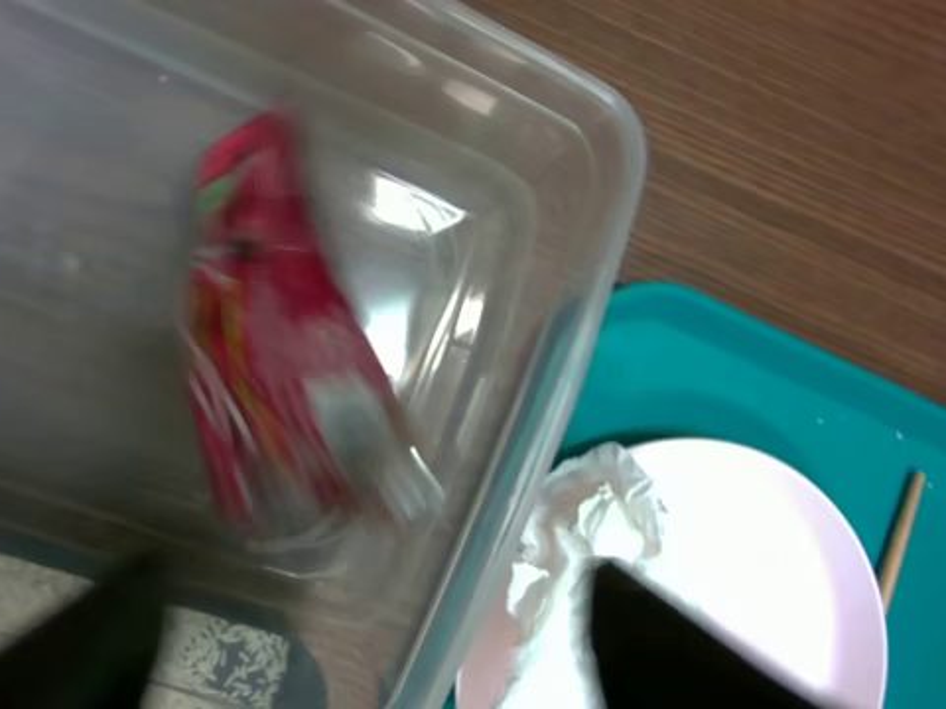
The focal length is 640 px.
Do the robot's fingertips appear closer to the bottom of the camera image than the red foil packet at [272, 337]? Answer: yes
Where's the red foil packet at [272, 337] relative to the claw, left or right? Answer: left
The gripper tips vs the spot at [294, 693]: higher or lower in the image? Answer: higher
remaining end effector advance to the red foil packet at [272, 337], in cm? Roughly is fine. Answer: 13
